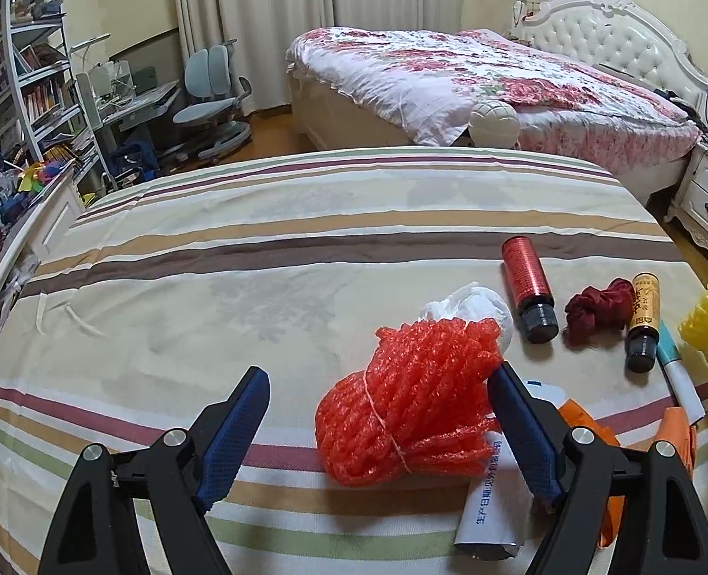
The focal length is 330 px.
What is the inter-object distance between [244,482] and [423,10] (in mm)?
3274

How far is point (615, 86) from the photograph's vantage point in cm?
93.6

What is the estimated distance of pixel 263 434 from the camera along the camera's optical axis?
142mm

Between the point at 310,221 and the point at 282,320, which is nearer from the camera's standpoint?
the point at 282,320

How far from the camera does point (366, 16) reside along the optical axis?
1992 mm

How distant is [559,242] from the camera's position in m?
0.214

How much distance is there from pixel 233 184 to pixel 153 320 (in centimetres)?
18.0

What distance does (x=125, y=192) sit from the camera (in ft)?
1.201

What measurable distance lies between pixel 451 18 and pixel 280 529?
3.467 meters

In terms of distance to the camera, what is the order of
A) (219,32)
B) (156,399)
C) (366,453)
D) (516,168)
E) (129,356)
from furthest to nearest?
(219,32), (516,168), (129,356), (156,399), (366,453)

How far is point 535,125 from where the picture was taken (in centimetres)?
51.4

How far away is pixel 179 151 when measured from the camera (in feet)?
6.450

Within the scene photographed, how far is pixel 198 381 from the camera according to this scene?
0.538 ft

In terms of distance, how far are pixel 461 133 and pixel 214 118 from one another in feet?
6.492

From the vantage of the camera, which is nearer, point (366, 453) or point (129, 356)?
point (366, 453)

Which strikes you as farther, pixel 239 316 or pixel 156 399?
pixel 239 316

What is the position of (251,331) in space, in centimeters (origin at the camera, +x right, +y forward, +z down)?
(-6.1, 18.6, 2.6)

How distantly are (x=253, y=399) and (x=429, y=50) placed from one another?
4.260ft

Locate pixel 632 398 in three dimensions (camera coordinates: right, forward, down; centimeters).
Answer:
(15.5, 12.4, 6.4)

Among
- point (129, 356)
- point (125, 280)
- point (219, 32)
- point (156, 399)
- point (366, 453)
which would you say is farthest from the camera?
point (219, 32)

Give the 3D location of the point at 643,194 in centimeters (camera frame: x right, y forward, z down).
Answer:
(122.8, 92.5, -40.4)

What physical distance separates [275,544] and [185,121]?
86.91 inches

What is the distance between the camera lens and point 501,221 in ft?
0.773
